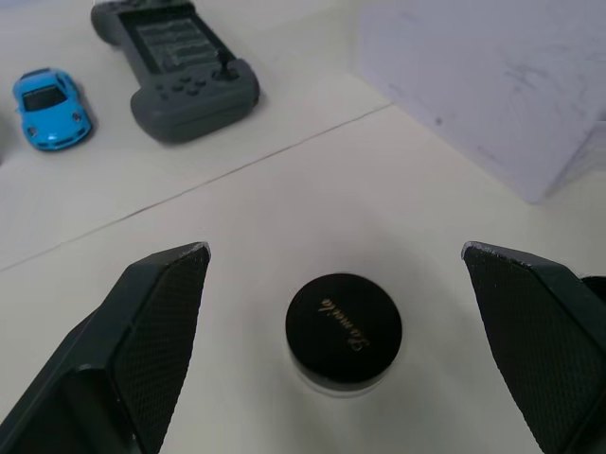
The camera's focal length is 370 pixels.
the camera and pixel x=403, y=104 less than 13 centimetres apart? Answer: no
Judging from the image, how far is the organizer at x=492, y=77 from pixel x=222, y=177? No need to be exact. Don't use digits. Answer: eighteen centimetres
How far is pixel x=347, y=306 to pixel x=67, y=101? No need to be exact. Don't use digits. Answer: twenty-seven centimetres
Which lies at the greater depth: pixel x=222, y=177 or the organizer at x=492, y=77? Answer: pixel x=222, y=177
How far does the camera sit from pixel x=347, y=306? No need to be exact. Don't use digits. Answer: sixteen centimetres
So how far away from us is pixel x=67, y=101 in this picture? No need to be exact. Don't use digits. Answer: twenty-nine centimetres
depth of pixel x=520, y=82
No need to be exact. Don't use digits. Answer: twenty centimetres
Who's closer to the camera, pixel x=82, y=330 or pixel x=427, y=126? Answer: pixel x=82, y=330
